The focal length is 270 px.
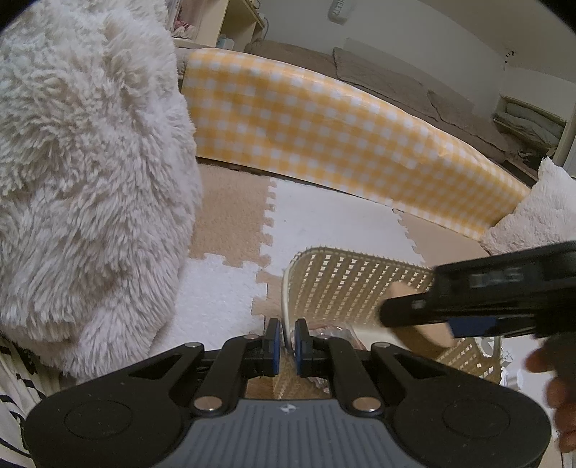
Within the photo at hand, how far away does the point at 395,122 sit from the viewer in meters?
0.445

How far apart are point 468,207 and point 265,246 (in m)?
0.559

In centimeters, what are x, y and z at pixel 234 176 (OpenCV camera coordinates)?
(-10.3, -16.8, 50.4)

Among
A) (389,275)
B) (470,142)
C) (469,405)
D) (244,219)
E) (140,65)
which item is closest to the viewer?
(469,405)

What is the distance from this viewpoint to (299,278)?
228 mm

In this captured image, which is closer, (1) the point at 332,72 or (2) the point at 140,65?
(2) the point at 140,65

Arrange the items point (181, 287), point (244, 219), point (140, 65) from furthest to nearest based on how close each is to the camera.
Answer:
1. point (244, 219)
2. point (181, 287)
3. point (140, 65)

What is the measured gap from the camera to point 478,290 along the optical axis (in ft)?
0.267

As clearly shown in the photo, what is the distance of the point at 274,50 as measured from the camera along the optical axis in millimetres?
1188

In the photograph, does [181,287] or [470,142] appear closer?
[181,287]

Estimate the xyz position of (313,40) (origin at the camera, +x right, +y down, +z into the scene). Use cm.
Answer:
(18.4, -151.5, 135.5)

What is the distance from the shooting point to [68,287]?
112mm

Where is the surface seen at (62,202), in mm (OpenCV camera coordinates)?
(-115, -31, 99)

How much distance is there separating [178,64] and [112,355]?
0.515 m

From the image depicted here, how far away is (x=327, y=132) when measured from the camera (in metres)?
0.475

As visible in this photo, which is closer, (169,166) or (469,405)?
(469,405)

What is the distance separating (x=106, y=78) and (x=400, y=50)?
83.19 inches

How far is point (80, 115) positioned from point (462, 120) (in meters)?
2.088

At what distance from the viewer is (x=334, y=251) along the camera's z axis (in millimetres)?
223

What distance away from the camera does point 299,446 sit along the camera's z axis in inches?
1.77

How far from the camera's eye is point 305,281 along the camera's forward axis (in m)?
0.236

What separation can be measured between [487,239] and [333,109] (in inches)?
21.68

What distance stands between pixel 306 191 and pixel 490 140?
6.024 ft
